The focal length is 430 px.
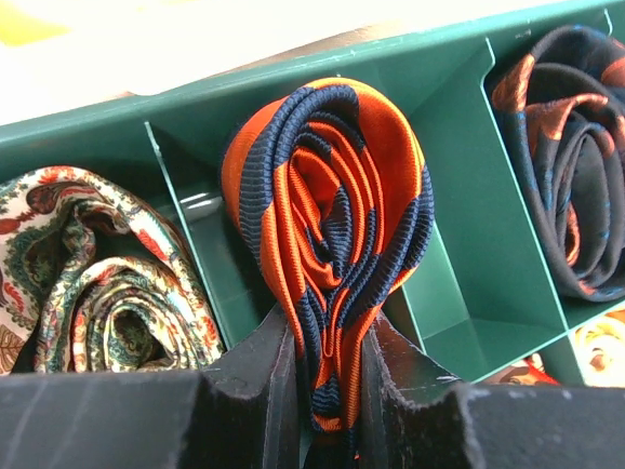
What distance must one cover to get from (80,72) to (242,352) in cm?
6.8

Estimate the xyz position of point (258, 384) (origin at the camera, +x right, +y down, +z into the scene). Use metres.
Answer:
(-0.009, 0.025, 0.071)

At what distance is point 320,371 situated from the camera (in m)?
0.103

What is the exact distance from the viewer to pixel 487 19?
0.147m

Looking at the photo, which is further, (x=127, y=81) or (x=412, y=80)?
(x=412, y=80)

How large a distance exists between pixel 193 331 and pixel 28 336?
48 mm

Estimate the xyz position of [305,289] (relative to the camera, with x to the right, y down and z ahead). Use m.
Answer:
(-0.002, 0.013, 0.098)

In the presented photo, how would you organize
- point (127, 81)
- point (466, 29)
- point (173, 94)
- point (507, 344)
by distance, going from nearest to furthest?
point (127, 81)
point (173, 94)
point (466, 29)
point (507, 344)

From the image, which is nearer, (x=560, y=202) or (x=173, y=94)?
(x=173, y=94)

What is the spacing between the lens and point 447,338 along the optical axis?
20.1 centimetres

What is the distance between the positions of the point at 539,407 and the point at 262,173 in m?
0.071

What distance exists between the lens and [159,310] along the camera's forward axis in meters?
0.144

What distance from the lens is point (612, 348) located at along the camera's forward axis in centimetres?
17.4

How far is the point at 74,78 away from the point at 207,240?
0.105 m

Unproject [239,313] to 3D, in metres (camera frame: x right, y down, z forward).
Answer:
(-0.033, 0.036, 0.192)

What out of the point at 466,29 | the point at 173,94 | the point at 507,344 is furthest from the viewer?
the point at 507,344

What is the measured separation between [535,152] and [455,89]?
0.041 metres

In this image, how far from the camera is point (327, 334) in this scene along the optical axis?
0.341 feet

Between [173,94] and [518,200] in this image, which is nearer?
[173,94]

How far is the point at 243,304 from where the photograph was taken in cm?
19.3

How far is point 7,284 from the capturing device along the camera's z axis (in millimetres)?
128

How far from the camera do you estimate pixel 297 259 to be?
9.5cm

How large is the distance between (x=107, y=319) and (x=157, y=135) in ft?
0.212
